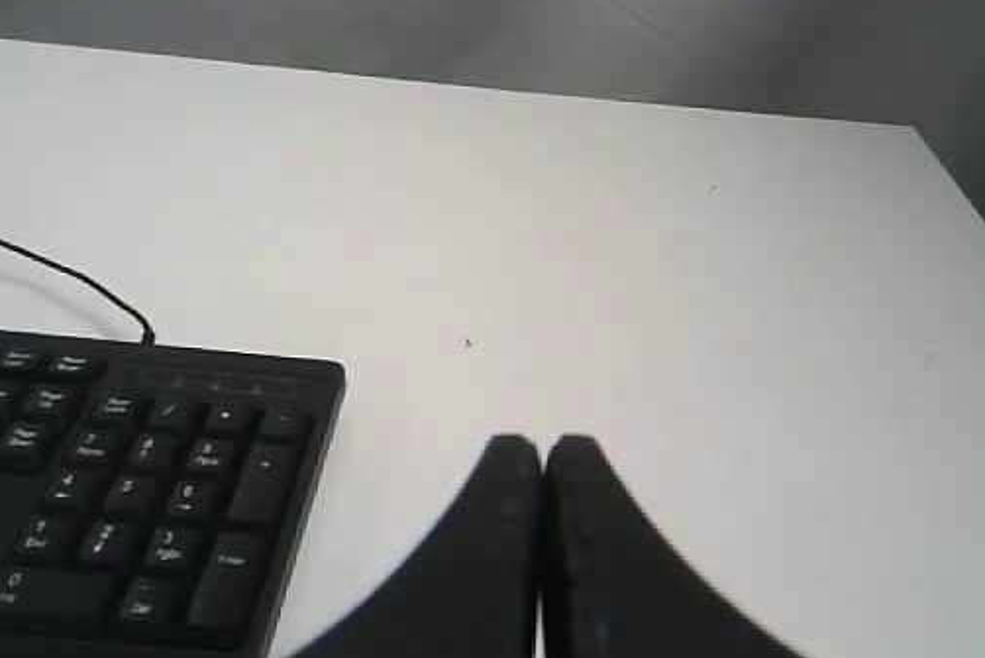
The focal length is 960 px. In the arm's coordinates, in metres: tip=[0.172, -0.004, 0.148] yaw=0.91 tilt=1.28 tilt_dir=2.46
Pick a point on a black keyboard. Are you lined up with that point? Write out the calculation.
Black keyboard: at (106, 492)
Spot straight below the gripper: below the image
Gap right in the image ≈ -0.124 m
Gap up in the image ≈ 0.139 m
Image right, in the arm's axes = (cos(yaw), sin(yaw)) = (cos(0.91), sin(0.91)) = (0.614, 0.790)
Image up, in the arm's axes = (-sin(yaw), cos(yaw)) = (-0.790, 0.614)
Move = gap right · image right + gap up · image up = -0.124 · (0.614, 0.790) + 0.139 · (-0.790, 0.614) = (-0.186, -0.013) m
New position = tip + move = (0.172, -0.004) + (-0.186, -0.013) = (-0.014, -0.017) m
Distance to move = √((-0.186)² + (-0.013)²) = 0.186 m
Lined up (within 0.02 m)? 0.186 ≥ 0.02, so no
